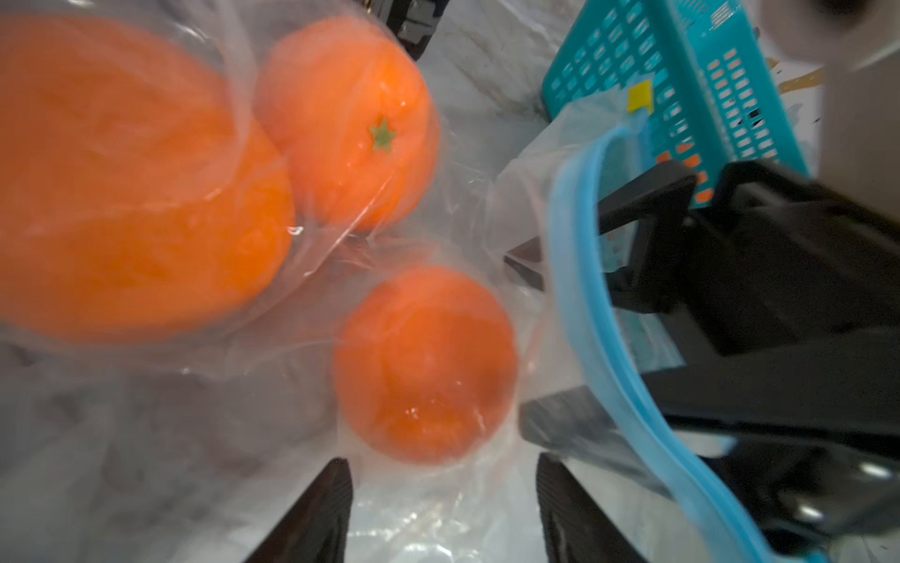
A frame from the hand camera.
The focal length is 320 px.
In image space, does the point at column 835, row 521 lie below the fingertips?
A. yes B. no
A. yes
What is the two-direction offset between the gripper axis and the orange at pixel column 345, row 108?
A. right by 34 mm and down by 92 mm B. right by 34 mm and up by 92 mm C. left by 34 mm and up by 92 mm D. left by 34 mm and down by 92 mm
C. left by 34 mm and up by 92 mm
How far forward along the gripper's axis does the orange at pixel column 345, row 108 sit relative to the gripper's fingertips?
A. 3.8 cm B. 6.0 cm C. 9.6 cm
B. 6.0 cm
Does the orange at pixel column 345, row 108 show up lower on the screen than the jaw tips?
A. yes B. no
B. no
